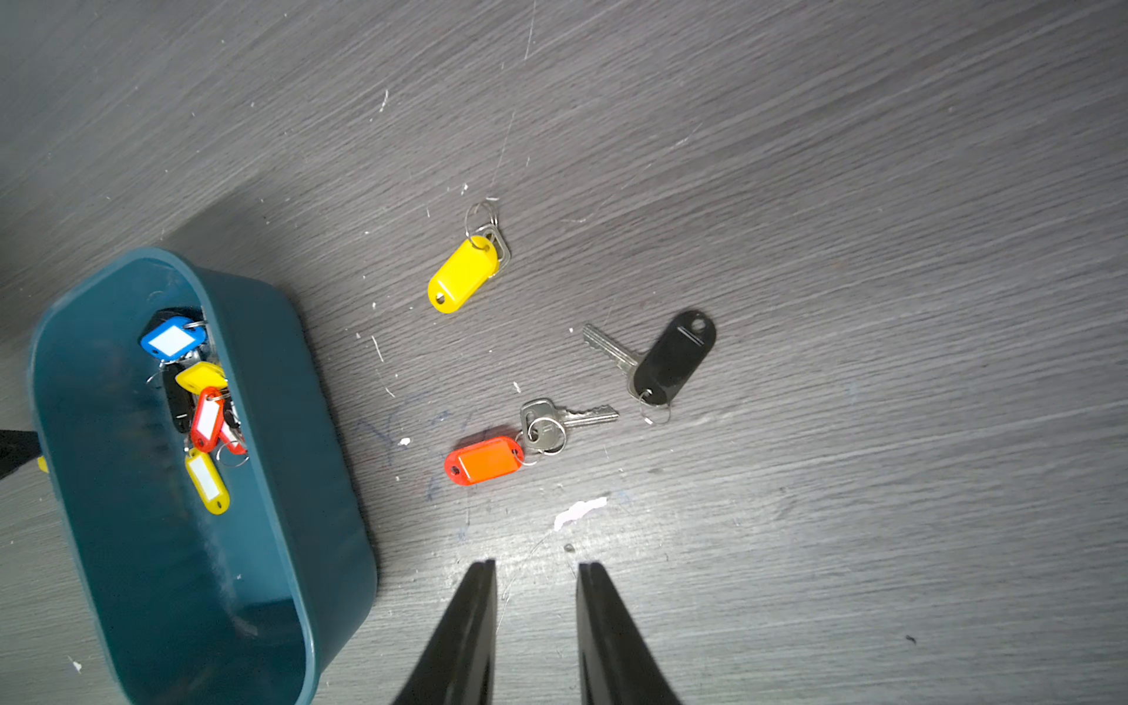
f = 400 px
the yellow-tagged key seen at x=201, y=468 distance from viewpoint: 28.3 cm
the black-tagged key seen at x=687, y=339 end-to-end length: 5.0 cm
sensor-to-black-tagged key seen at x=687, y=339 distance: 19.4 cm
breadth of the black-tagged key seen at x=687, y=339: 2.3 cm
